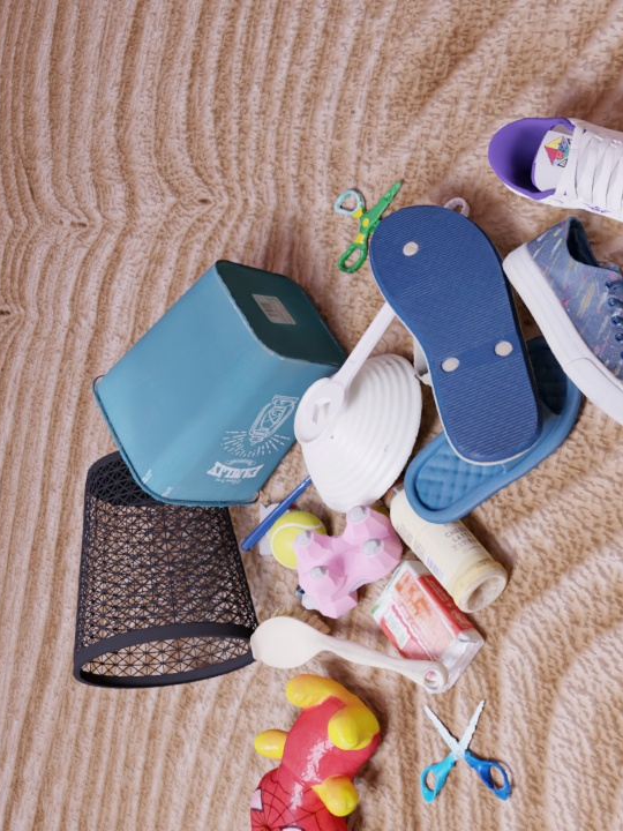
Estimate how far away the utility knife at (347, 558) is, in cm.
116.1
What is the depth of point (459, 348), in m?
0.950
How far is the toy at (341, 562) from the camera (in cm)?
109.4
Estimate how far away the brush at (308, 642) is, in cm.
108.1
